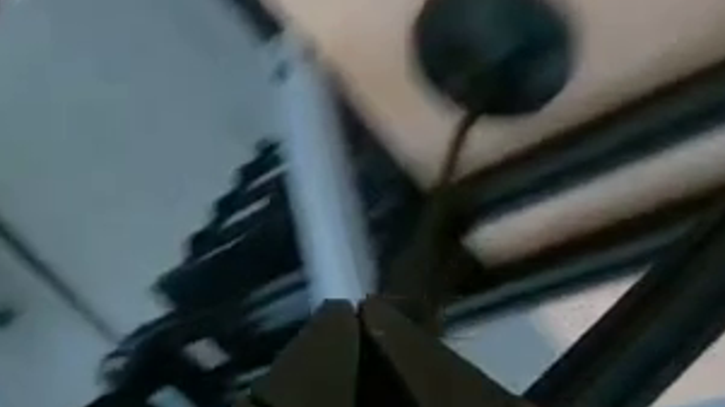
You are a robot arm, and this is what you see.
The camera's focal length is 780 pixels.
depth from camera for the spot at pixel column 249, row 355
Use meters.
0.558 m
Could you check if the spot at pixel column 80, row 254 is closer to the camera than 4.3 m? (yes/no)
Yes
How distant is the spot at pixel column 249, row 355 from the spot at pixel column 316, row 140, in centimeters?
24.5 cm
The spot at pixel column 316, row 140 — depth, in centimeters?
36.6 cm
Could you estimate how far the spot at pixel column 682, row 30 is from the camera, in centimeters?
32.8 cm
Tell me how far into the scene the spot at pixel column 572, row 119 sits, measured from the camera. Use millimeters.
371 mm
